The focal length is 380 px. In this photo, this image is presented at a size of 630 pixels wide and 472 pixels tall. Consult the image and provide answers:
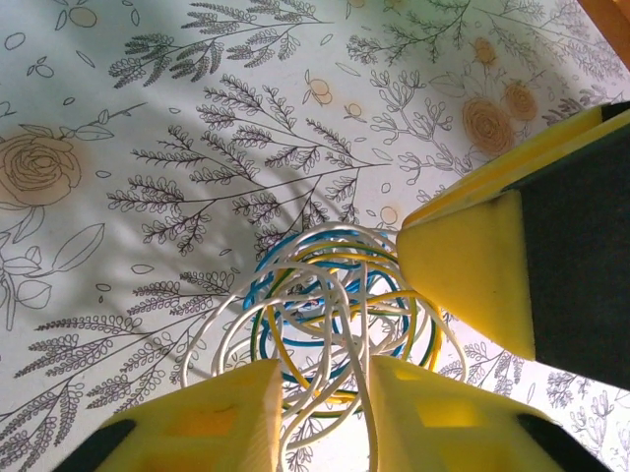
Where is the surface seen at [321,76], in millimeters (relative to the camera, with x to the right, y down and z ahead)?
(1, -78, 185)

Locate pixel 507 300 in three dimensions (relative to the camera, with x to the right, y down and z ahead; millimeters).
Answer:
(38, 13, 76)

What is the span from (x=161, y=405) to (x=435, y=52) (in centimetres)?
22.8

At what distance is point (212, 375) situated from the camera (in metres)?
0.131

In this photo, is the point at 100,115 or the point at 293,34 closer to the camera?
the point at 100,115

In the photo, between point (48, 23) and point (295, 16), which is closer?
point (48, 23)

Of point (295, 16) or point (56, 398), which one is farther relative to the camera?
point (295, 16)

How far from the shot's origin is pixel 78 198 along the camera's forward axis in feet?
0.427

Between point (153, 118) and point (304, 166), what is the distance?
0.063 m

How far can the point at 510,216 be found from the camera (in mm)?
72

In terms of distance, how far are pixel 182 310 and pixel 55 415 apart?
0.046 metres

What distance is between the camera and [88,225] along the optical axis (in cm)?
12.9

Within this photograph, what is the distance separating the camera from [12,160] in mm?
125

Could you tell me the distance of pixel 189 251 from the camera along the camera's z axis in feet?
0.460

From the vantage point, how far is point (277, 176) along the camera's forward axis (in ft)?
0.532

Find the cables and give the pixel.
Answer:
(325, 295)

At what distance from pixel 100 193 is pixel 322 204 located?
8.5cm

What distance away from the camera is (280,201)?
0.159m
